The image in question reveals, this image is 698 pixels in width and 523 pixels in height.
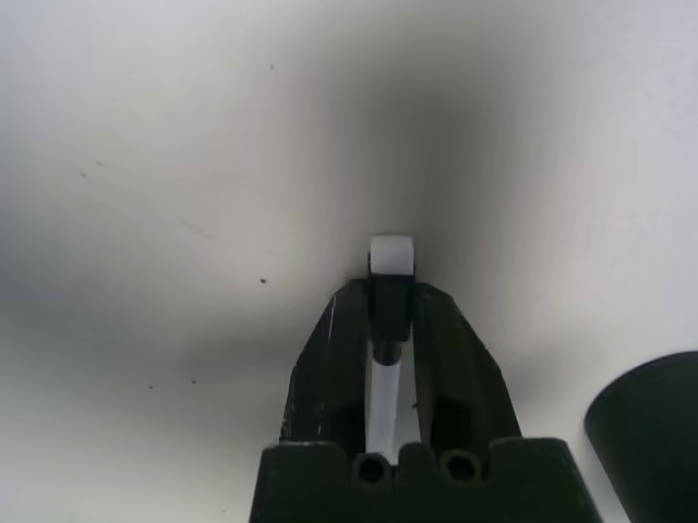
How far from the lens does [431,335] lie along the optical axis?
0.098 meters

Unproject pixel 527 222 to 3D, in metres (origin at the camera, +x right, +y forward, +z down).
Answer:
(0.052, 0.121, -0.011)

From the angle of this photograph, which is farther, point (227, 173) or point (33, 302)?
point (33, 302)

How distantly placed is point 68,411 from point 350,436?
0.437 ft

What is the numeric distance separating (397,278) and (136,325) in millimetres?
85

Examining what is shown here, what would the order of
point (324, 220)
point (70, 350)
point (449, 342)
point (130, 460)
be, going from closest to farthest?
point (449, 342) → point (324, 220) → point (70, 350) → point (130, 460)

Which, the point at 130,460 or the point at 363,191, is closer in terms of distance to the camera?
the point at 363,191

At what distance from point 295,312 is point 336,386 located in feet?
0.177

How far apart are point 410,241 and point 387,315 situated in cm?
2.2

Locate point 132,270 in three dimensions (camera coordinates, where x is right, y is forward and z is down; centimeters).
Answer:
(-6.2, 12.6, 0.3)

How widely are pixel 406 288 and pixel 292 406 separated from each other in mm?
50

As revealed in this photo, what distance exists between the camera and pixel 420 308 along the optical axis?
10.9cm

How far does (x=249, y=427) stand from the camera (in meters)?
0.167

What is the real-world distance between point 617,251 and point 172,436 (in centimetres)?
17.1

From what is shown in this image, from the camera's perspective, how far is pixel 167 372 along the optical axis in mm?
149

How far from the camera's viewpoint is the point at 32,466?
0.582 ft

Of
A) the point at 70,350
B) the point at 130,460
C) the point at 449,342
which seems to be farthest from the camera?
the point at 130,460

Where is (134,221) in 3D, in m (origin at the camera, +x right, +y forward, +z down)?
(-0.057, 0.118, -0.011)

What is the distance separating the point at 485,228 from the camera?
12.2cm

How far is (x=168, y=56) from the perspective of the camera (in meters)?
0.095

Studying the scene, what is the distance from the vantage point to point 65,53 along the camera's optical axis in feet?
0.310

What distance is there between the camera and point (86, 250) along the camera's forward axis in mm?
122

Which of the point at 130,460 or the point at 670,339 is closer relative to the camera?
the point at 670,339
